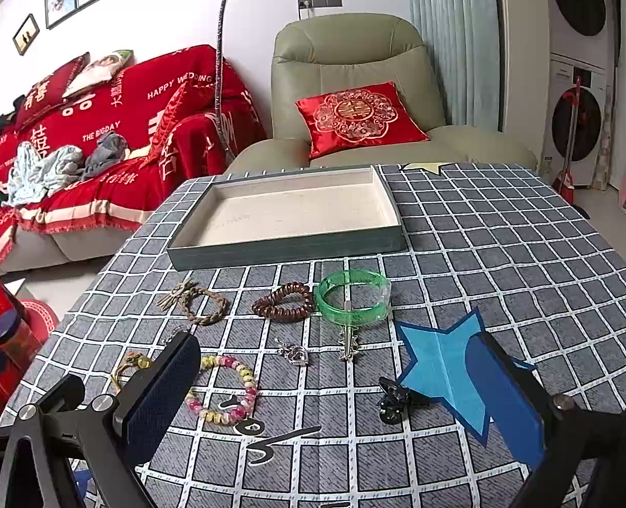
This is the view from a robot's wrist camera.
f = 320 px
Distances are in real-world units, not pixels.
Question: How much is the distance from the spot at pixel (511, 37) to the spot at pixel (62, 287)?
Answer: Around 248.9 centimeters.

Question: What's the depth of the spot at pixel (262, 201) in this frame?
Answer: Around 51.4 centimeters.

Question: From the camera, how far is the spot at pixel (470, 395)?
Answer: Around 20.2 centimeters.

Question: Which one's further back, the spot at pixel (62, 287) or the spot at pixel (511, 37)?
Answer: The spot at pixel (62, 287).

Question: Could you estimate how far the spot at pixel (189, 66) is from the camera?
Answer: Around 138.1 centimeters.

